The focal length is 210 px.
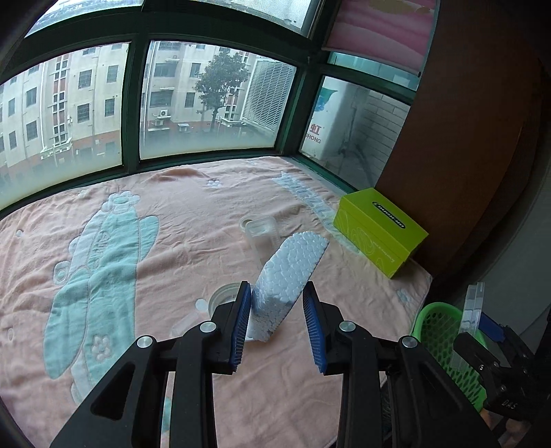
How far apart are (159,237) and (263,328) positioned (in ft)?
1.086

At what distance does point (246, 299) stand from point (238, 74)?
72.7 cm

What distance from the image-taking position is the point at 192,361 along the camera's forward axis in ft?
0.174

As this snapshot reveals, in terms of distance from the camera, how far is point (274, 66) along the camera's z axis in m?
0.595

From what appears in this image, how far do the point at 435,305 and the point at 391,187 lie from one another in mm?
329

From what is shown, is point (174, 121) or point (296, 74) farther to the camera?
point (296, 74)

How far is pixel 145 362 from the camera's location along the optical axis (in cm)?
5.1

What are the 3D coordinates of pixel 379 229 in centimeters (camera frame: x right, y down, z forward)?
(22.3, -1.2, 41.5)

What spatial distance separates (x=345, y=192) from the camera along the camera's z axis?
2.410 feet

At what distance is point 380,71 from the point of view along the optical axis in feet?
1.644

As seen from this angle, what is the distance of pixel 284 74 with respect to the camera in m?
0.644

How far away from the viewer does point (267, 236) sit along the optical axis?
1.416ft

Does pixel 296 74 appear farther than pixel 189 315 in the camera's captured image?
Yes

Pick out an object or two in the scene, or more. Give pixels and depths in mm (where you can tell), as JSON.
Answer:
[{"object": "lime-green box", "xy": [379, 227], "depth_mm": 414}, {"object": "pink blanket", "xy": [172, 241], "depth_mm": 361}, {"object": "tub", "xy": [474, 307]}, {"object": "white round lid", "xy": [220, 300]}, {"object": "white foam block", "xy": [289, 272], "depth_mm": 106}, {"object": "basket", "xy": [436, 314], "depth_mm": 335}]

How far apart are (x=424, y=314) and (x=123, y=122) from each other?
32.66 inches

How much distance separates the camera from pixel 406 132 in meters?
0.424

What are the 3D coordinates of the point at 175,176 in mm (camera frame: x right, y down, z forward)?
(-279, -161, 532)

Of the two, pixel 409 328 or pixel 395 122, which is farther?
pixel 395 122
